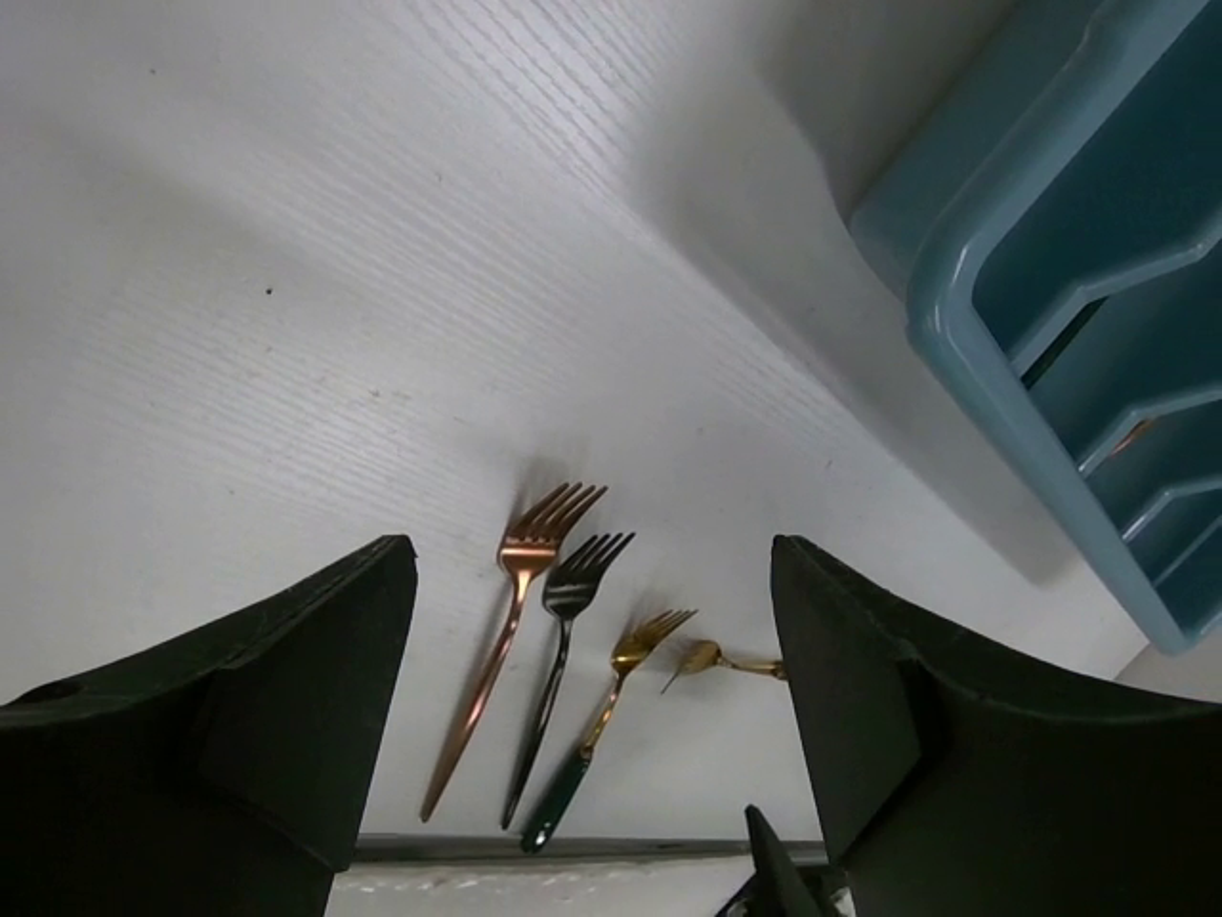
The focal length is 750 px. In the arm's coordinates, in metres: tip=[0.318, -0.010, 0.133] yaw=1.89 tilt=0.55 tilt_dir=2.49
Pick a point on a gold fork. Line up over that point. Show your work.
Gold fork: pixel (634, 648)
Where the gripper would land: (427, 334)
Error right in the image ≈ 0.080 m
Error up in the image ≈ -0.189 m
Image right, in the arm's axes = (cos(yaw), sin(yaw)) = (cos(1.89), sin(1.89)) = (-0.314, 0.949)
Image up, in the arm's axes = (-sin(yaw), cos(yaw)) = (-0.949, -0.314)
Move = error right * image right + error up * image up = 0.080 * (-0.314, 0.949) + (-0.189) * (-0.949, -0.314) = (0.154, 0.135) m
New position = tip + move = (0.318, -0.010) + (0.154, 0.135) = (0.472, 0.125) m
Length of the move = sqrt(0.154^2 + 0.135^2) = 0.205 m
Already lined up (within 0.02 m)? 0.205 >= 0.02, so no
